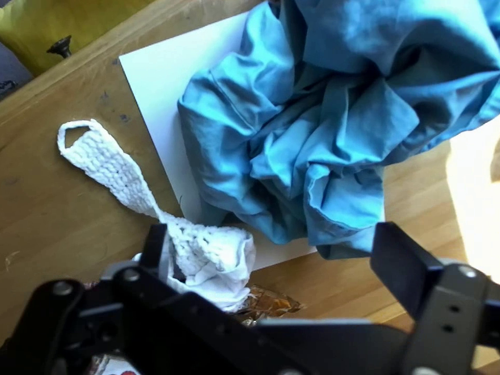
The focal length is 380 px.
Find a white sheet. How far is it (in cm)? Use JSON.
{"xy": [162, 99], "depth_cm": 34.7}
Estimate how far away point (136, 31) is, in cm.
32.0
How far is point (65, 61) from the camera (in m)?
0.334
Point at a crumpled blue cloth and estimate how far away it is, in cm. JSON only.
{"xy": [334, 120], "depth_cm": 29.8}
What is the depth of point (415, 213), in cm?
44.5
